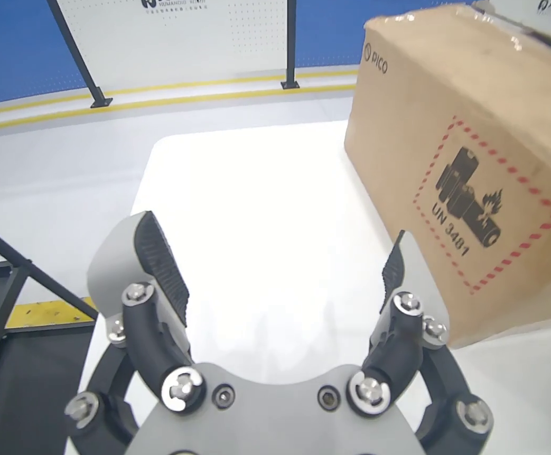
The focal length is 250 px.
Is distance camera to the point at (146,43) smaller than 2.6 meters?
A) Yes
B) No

A) Yes

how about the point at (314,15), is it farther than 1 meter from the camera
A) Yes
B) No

A) Yes

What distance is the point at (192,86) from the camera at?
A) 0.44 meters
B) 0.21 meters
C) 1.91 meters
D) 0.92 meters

C) 1.91 meters

